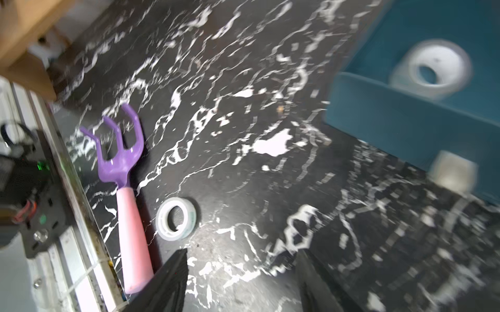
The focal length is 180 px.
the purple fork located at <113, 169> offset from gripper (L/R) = left 16.5 cm
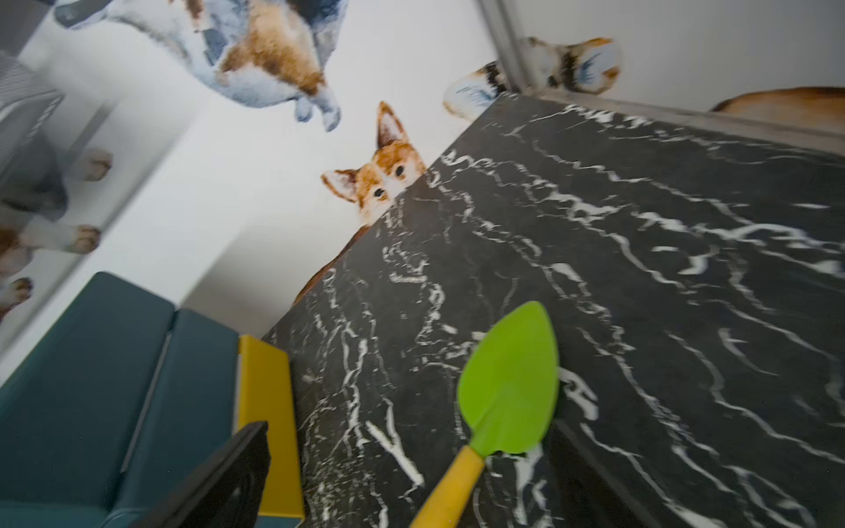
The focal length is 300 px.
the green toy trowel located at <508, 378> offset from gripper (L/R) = right 7.3 cm
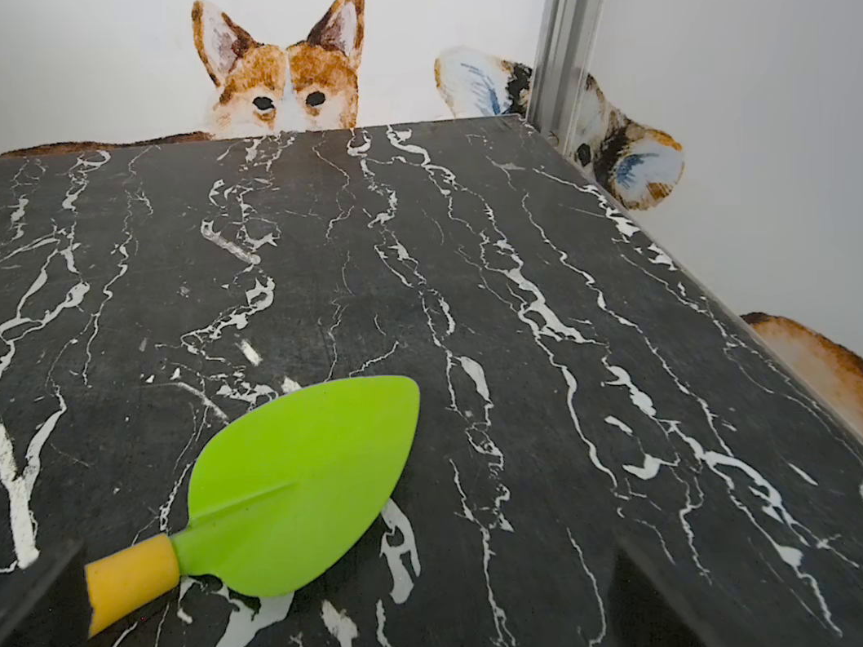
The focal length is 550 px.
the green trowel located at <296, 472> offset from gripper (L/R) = left 2.4 cm
